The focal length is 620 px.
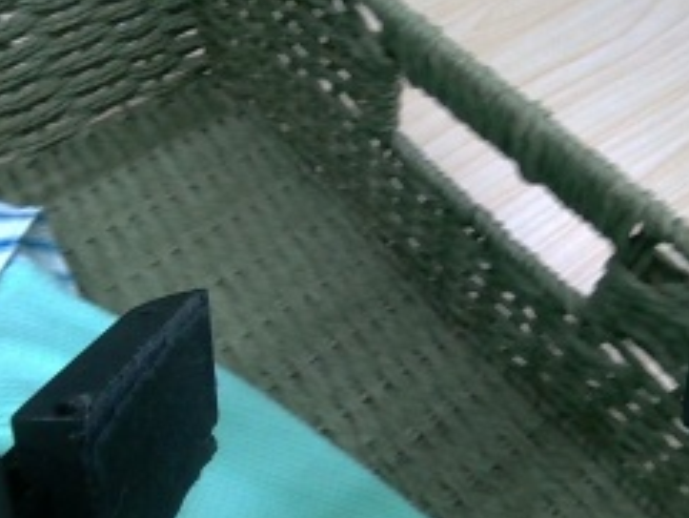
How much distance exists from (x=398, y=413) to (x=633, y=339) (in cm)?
9.4

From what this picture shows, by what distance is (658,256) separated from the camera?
129 mm

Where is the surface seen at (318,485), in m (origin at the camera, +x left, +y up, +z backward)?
(0.008, -0.073, -0.197)

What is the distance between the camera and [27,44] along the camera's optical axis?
0.27m

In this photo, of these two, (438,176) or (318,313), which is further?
(318,313)

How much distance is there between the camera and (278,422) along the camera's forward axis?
0.673ft

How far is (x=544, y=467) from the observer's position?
0.21 m

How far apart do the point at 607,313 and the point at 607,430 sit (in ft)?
0.18

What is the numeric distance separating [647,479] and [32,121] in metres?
0.29

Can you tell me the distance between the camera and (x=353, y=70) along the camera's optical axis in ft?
0.64

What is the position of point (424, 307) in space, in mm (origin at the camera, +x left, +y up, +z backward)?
(-32, -19, -244)

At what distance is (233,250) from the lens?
0.861ft

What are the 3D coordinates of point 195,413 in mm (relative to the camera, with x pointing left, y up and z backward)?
(21, -22, -89)

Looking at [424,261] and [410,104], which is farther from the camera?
[410,104]

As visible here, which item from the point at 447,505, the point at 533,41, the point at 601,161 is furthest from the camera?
the point at 533,41

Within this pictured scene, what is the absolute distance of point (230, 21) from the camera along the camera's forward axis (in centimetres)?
26.3

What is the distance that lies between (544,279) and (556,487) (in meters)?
0.08

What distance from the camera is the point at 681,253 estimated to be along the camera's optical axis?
12.2 centimetres

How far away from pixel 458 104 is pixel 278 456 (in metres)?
0.12

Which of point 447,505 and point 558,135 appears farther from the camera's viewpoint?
point 447,505

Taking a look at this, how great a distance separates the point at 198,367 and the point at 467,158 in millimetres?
227

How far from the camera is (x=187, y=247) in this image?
0.869 feet

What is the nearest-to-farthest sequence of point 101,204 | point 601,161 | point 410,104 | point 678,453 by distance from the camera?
1. point 601,161
2. point 678,453
3. point 101,204
4. point 410,104
